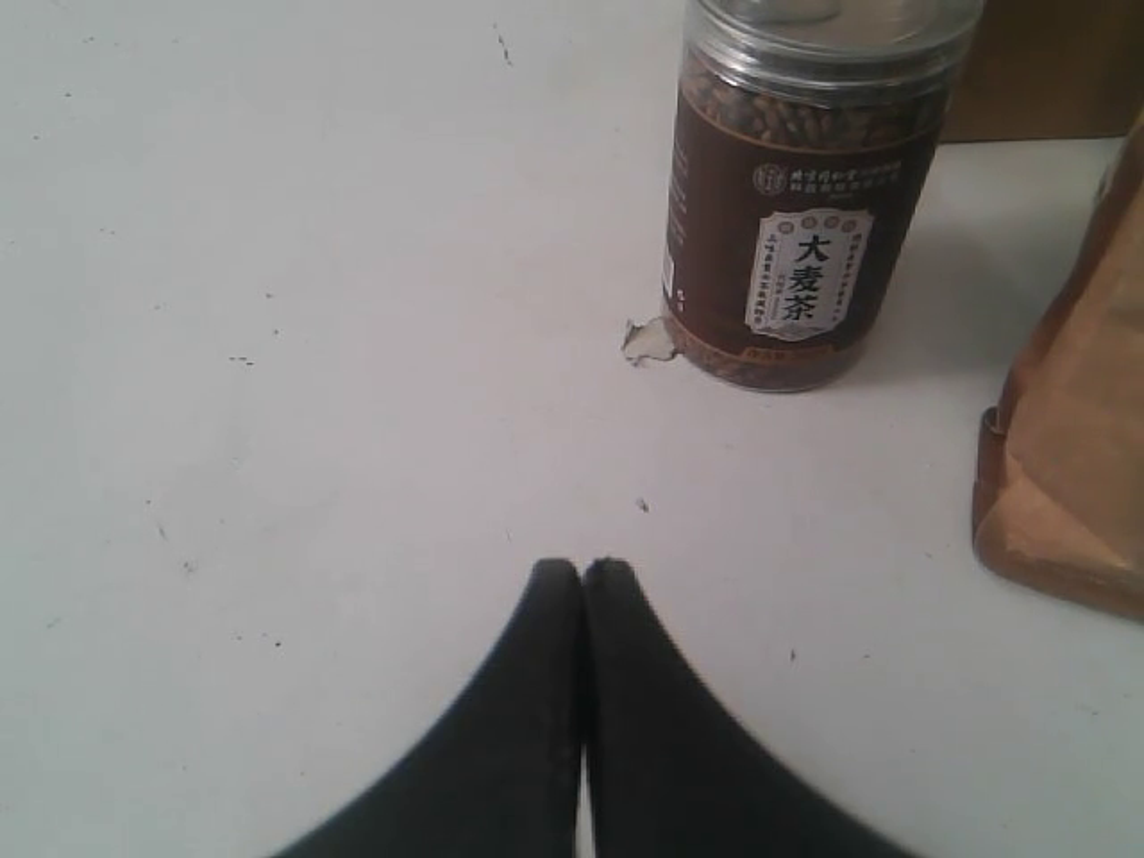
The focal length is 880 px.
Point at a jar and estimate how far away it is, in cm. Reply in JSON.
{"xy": [812, 99], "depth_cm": 21.3}
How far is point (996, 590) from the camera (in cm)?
24.5
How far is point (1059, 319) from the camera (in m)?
0.236
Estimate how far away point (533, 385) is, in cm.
30.0
